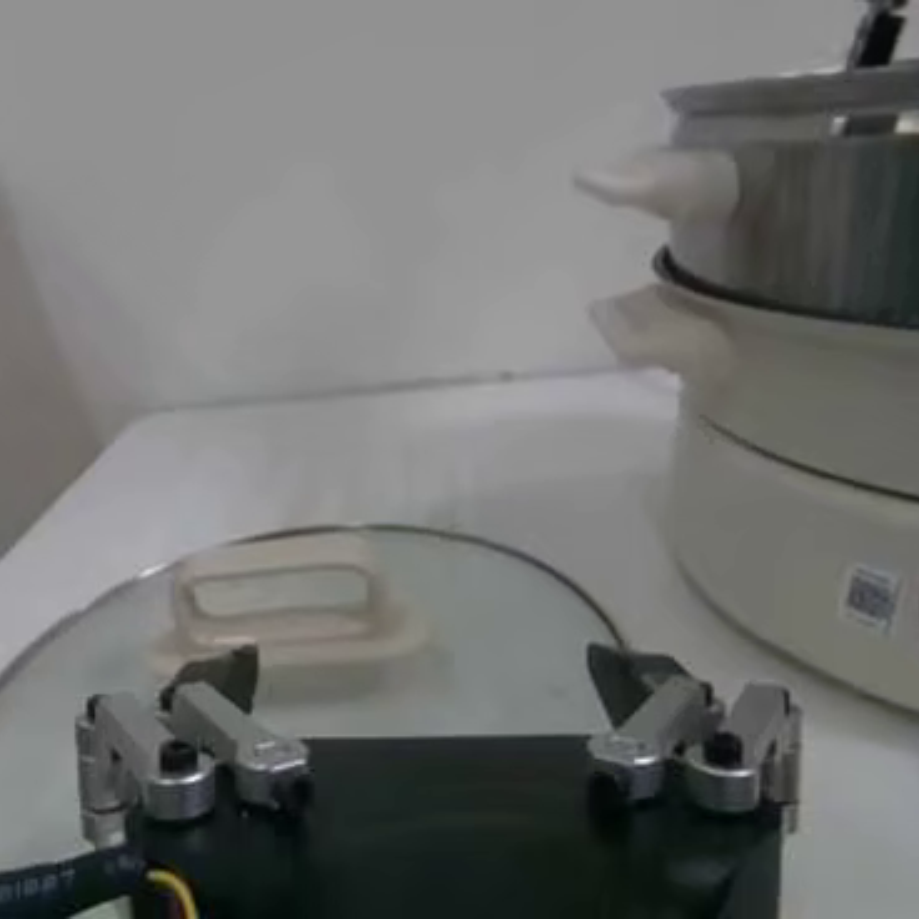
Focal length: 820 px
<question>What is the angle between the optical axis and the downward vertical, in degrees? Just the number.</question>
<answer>67</answer>
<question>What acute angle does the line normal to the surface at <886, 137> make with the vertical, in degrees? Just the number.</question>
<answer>89</answer>
